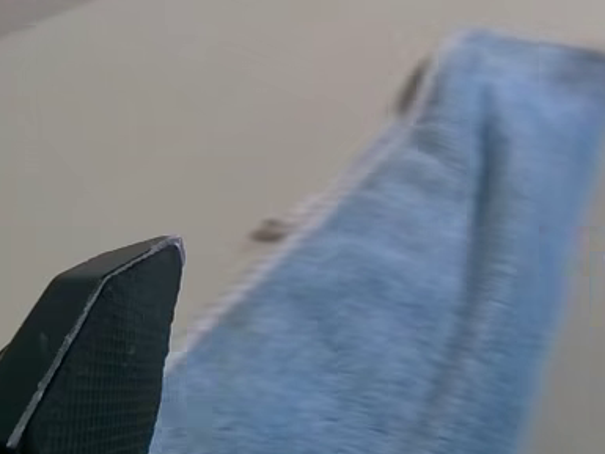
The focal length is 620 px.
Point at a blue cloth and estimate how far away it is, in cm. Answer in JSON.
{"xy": [340, 428], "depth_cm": 17.7}
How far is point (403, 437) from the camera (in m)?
0.174
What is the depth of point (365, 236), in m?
0.252
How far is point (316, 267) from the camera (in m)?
0.234
